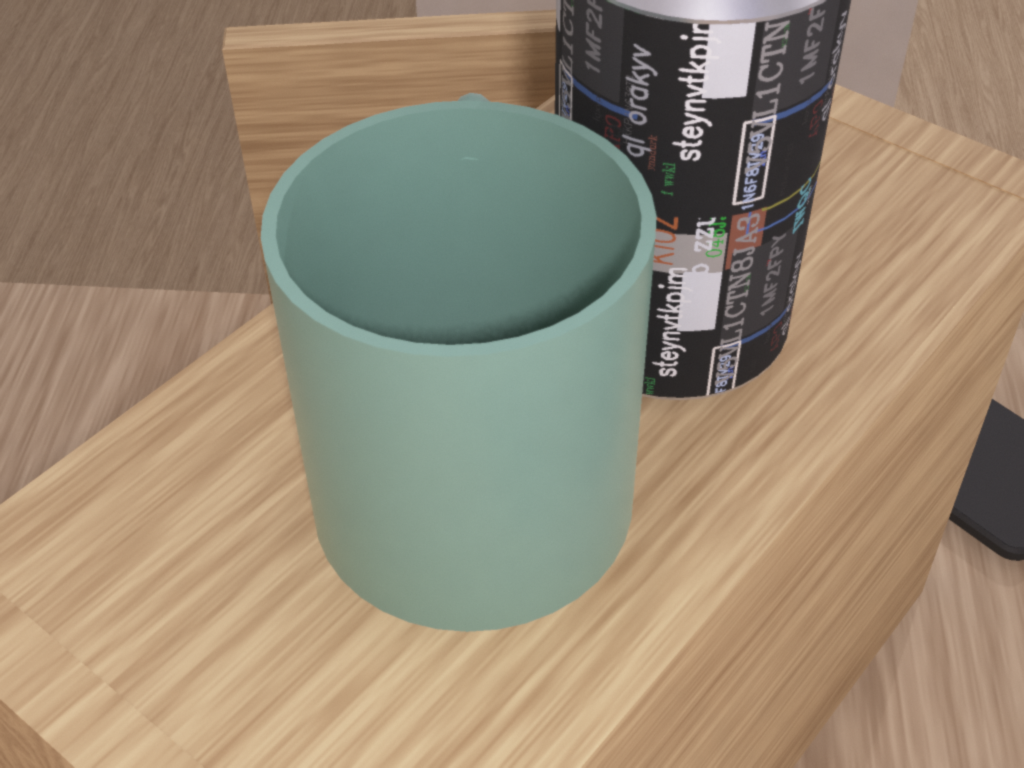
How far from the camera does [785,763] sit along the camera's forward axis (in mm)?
503

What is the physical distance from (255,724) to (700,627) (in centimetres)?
10.3

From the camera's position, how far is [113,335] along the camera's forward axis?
68.9cm

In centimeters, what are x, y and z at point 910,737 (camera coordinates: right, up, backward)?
(15.5, -13.7, -53.0)

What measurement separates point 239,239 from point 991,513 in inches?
61.66

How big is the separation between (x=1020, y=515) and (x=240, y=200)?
1645 mm

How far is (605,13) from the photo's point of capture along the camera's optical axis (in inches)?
11.30

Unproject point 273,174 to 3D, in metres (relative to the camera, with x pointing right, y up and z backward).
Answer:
(-0.092, 0.081, -0.527)

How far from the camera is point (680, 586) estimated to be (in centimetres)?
32.4

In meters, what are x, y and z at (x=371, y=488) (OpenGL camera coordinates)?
(-0.029, -0.022, -0.286)

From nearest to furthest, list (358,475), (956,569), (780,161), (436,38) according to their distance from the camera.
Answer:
(358,475) < (780,161) < (436,38) < (956,569)

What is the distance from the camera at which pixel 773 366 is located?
374 mm

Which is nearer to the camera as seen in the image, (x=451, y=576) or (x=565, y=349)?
(x=565, y=349)

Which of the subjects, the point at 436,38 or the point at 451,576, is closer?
the point at 451,576

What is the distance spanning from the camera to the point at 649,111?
0.30 metres

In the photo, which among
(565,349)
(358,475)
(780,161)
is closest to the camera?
(565,349)

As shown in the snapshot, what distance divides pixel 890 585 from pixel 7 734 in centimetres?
31.5

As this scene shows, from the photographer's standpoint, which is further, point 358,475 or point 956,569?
point 956,569

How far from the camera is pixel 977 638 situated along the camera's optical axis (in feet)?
1.84

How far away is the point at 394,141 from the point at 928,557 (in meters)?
0.33

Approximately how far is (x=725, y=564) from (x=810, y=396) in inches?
2.44

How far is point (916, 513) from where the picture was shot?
476 mm

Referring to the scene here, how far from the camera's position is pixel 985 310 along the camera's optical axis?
40.7 centimetres
